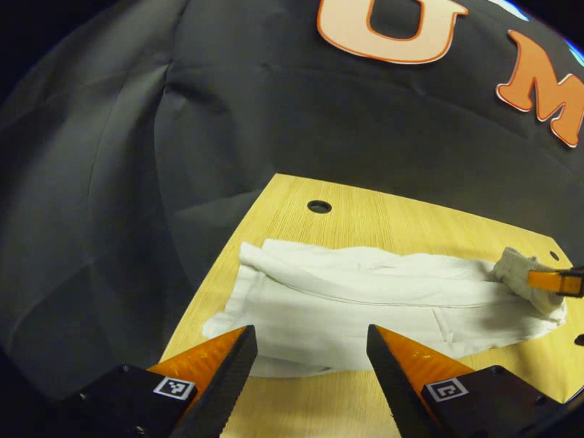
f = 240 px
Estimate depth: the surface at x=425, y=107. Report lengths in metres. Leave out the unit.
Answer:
0.394
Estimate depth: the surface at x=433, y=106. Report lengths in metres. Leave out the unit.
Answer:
0.386
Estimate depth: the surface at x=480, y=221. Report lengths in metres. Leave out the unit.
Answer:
0.543
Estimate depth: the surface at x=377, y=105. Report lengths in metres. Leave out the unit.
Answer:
0.427
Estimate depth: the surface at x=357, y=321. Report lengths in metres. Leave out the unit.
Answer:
0.259
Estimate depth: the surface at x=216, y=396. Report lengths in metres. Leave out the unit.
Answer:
0.063
